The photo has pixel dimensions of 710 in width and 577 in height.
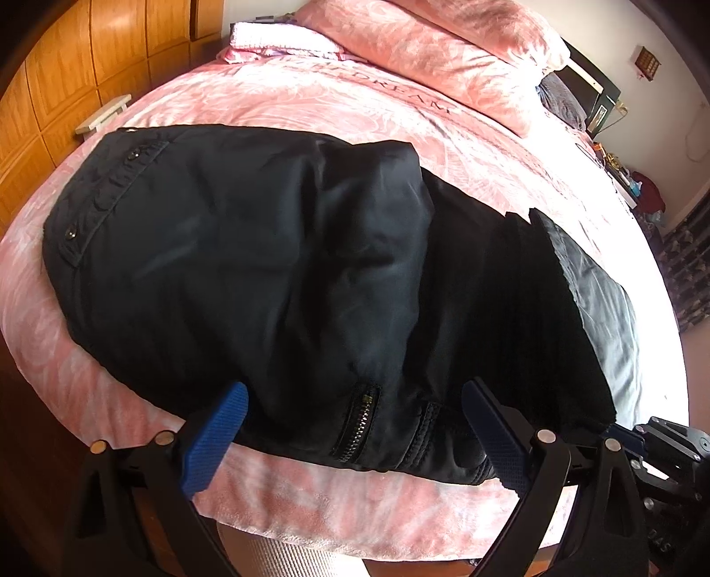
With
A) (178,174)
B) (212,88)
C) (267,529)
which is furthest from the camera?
(212,88)

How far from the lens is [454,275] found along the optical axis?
0.17 m

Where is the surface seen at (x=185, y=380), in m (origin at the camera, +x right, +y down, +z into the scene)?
(-0.083, 0.039, 0.112)

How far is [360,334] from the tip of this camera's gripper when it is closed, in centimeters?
1.9

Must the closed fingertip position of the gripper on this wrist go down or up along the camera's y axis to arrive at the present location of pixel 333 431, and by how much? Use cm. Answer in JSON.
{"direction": "down", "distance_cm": 2.5}

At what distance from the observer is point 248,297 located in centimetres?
13.2

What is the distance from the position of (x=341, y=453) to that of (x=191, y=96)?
1.676 feet

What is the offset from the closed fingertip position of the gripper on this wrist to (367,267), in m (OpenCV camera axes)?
(0.007, -0.053, 0.017)

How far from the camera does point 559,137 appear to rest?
70.1cm

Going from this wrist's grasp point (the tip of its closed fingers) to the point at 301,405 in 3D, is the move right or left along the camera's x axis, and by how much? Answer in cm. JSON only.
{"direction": "left", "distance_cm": 2.4}

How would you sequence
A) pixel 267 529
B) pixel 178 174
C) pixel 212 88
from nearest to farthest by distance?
1. pixel 267 529
2. pixel 178 174
3. pixel 212 88

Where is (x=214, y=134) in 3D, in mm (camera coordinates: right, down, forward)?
(-111, -131, 163)

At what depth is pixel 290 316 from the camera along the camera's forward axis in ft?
0.43

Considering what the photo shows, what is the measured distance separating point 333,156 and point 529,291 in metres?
0.17

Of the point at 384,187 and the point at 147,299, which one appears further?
the point at 384,187

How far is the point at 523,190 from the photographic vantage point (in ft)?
1.06

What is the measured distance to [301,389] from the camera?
11.9 centimetres

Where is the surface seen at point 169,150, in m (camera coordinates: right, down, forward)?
(-0.140, -0.114, 0.147)

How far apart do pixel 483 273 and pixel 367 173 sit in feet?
0.34

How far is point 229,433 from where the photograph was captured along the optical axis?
0.09m

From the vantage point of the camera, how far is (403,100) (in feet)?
1.24

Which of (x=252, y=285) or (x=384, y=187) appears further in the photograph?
(x=384, y=187)

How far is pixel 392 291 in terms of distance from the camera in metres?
0.15

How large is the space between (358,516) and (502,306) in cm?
15.7

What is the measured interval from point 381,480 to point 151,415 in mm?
139

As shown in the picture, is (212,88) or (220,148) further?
(212,88)

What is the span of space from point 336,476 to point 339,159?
0.668ft
